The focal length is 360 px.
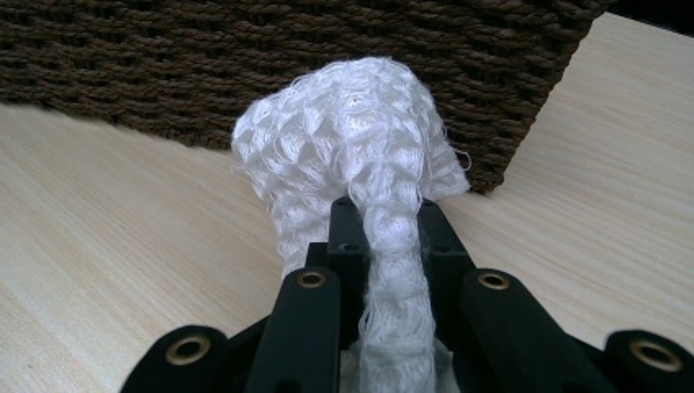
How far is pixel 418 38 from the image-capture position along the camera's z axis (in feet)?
0.48

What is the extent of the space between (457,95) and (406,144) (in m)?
0.09

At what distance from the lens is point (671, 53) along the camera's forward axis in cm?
32.6

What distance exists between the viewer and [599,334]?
0.536 ft

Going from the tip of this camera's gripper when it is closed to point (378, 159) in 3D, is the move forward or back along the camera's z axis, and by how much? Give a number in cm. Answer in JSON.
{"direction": "back", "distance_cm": 2.1}

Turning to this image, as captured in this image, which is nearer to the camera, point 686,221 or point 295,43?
point 295,43

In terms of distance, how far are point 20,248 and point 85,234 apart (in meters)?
0.03

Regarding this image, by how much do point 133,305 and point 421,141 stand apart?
147 millimetres

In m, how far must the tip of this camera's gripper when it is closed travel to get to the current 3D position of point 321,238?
0.02

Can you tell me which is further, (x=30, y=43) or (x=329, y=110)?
(x=30, y=43)

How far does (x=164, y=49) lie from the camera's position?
0.17 meters

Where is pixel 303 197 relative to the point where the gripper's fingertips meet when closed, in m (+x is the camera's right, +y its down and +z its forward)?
(-0.024, -0.006, 0.010)

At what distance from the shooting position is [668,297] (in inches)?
6.98

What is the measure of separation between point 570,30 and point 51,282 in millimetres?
246

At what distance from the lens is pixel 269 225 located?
7.44 inches

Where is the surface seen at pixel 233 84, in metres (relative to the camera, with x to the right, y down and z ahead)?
(-0.057, -0.057, 0.179)

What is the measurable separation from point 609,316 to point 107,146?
29.0cm

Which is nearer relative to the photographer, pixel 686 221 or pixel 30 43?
pixel 30 43

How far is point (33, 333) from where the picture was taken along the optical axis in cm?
15.1

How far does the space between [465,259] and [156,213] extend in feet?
0.56

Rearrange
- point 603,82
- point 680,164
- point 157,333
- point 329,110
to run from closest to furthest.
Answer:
point 329,110, point 157,333, point 680,164, point 603,82

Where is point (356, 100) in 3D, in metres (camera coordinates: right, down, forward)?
(0.003, -0.027, 0.101)

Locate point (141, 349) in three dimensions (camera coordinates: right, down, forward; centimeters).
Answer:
(-8.6, 6.5, 14.9)

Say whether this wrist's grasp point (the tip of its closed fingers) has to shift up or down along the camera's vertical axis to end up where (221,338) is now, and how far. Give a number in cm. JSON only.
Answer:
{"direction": "down", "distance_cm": 1.7}

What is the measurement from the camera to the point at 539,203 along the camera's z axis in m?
0.21

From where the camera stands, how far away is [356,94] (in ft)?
0.34

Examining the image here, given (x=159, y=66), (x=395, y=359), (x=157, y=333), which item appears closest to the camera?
(x=395, y=359)
